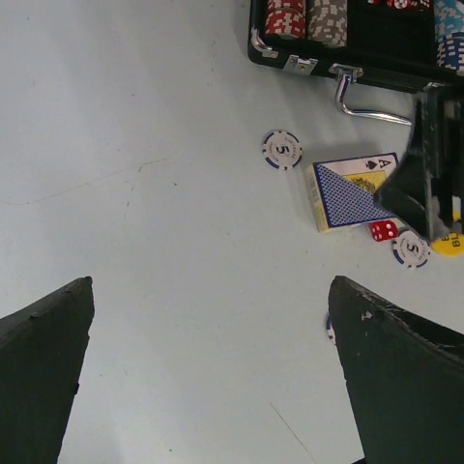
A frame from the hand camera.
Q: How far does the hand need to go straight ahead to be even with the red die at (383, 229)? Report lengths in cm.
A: 18.2 cm
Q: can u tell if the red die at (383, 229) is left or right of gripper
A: Right
